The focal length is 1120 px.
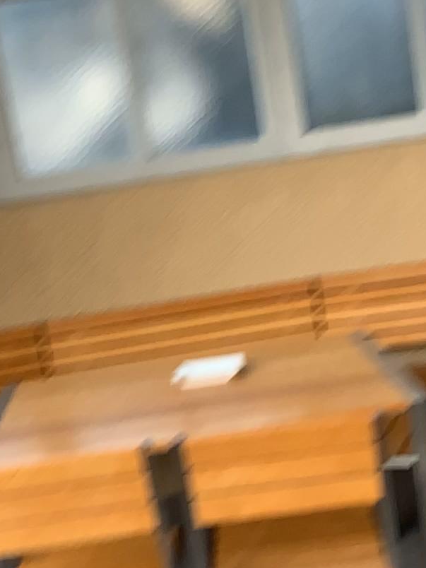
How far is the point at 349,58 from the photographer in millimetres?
4476

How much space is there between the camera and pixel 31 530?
7.97 ft

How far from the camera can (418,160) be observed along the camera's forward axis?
14.3 ft

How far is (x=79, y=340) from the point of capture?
4.38 metres

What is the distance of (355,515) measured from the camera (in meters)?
2.70

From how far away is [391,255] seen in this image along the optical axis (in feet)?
14.4

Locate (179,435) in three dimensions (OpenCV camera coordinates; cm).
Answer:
(-8, 36, 267)

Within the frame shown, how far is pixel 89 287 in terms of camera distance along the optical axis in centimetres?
438

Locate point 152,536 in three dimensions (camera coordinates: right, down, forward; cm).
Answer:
(-13, 57, 249)

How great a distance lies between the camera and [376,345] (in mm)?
4304

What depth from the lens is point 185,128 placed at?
4.52 metres
